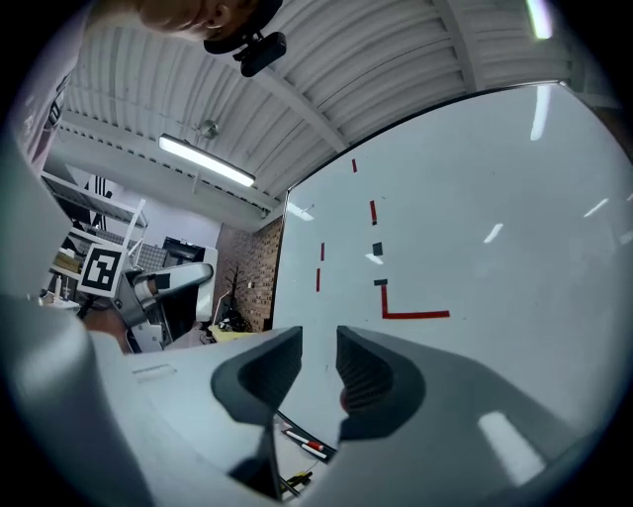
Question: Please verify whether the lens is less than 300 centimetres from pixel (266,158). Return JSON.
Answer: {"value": true}

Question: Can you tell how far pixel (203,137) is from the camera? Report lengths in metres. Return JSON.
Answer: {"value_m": 1.309}

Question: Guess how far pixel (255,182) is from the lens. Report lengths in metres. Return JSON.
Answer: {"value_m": 2.218}

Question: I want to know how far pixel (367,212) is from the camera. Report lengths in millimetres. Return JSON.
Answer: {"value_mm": 341}

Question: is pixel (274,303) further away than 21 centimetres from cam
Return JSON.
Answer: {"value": true}

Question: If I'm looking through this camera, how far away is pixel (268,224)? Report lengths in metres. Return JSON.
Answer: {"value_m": 2.548}

